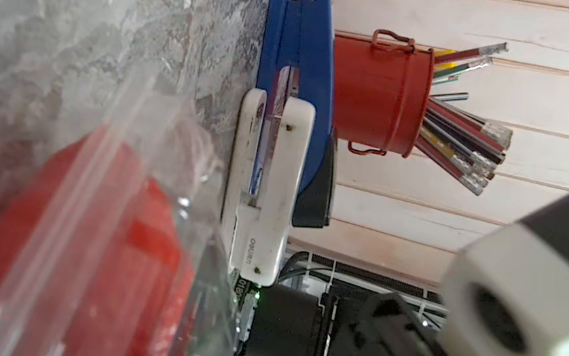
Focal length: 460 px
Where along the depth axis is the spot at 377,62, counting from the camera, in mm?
About 396 millimetres.
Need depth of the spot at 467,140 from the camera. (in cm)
About 39 centimetres.
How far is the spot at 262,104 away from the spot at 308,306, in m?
About 0.17 metres.
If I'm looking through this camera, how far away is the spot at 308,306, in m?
About 0.37 metres.
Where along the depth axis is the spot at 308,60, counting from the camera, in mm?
About 268 millimetres.
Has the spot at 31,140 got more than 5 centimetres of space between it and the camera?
Yes.
